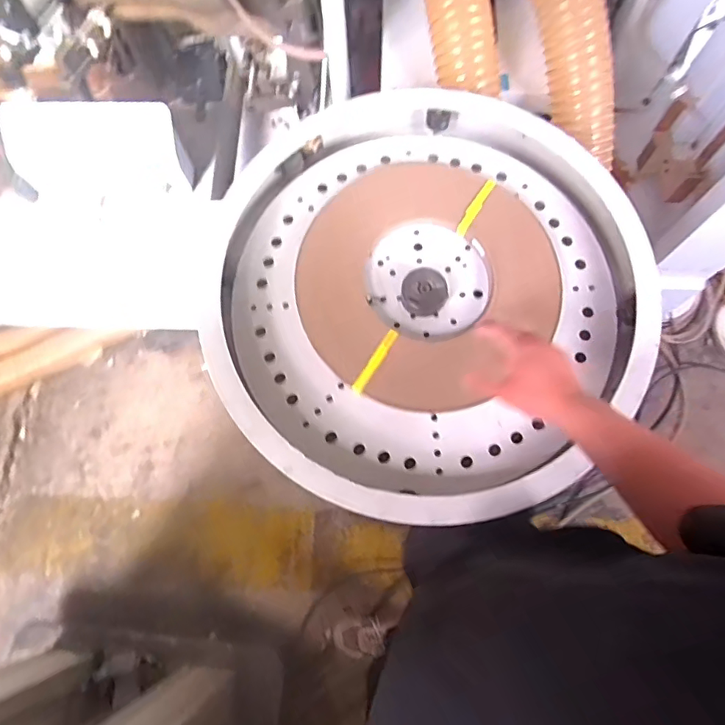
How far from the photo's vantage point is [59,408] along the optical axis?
66.37 inches

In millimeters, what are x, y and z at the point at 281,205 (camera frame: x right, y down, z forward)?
(-131, -259, 841)

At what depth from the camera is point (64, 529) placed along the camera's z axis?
1.582 metres

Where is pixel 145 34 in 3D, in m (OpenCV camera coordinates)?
(-0.531, -0.807, 1.250)

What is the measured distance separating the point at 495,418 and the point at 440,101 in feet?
1.846

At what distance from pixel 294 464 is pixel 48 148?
1.002m

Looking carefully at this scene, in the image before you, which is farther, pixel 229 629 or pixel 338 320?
pixel 229 629

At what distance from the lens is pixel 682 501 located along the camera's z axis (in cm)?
49.8

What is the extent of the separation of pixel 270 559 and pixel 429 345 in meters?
1.084

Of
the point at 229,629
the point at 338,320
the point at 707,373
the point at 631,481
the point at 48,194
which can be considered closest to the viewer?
the point at 631,481

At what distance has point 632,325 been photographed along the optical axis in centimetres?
73.6

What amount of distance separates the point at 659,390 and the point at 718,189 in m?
0.722

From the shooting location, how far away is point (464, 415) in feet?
2.435

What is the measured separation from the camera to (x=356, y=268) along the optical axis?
0.794m

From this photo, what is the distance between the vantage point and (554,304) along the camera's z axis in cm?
76.5

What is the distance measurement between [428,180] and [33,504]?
154.0 centimetres

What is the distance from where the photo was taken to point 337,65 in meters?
0.964

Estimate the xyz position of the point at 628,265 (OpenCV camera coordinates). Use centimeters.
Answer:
(39.4, -14.6, 75.8)

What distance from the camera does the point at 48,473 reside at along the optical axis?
1.628 meters

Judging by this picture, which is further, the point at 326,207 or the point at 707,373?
the point at 707,373

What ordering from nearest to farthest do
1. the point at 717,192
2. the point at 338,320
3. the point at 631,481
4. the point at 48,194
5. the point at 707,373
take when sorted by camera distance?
the point at 631,481 < the point at 338,320 < the point at 717,192 < the point at 48,194 < the point at 707,373

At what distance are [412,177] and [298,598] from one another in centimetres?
119.9

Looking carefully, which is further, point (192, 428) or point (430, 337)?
point (192, 428)
